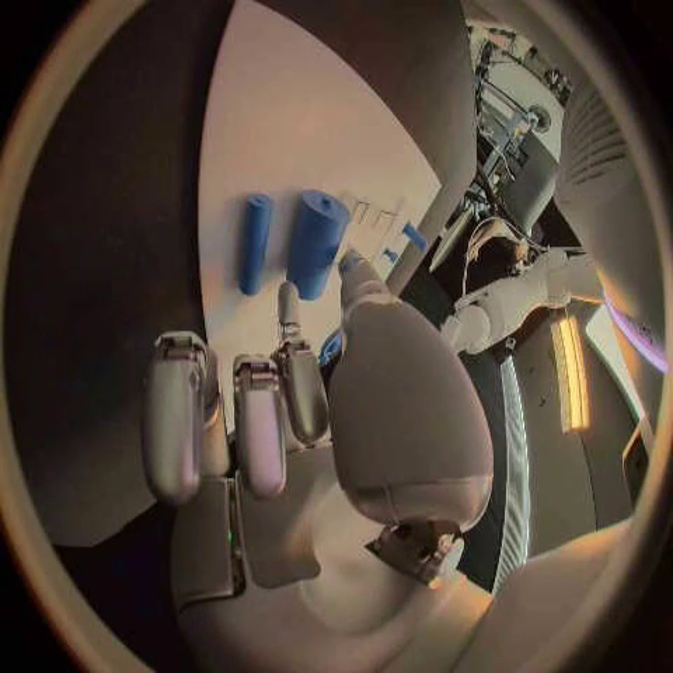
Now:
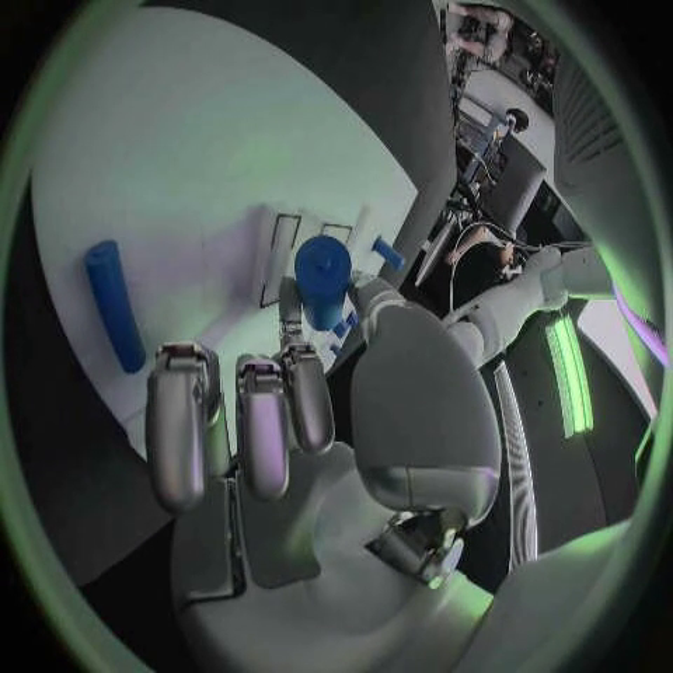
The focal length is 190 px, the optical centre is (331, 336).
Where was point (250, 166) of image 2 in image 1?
[344, 164]
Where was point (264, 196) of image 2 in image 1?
[347, 185]
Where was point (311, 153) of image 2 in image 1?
[377, 159]
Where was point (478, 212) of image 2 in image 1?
[495, 206]
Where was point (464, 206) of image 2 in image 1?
[482, 198]
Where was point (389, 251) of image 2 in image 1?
[414, 234]
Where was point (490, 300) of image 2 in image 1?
[499, 290]
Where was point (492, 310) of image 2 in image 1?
[501, 300]
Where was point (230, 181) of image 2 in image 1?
[332, 172]
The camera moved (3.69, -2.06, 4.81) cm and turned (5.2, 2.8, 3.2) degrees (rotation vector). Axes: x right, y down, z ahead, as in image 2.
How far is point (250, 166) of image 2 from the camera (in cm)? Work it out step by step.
In image 1: (344, 164)
Lens distortion: too large to triangulate
Depth: about 7.1 cm
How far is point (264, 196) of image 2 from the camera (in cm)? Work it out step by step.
In image 1: (347, 185)
Lens distortion: too large to triangulate
Depth: about 8.8 cm
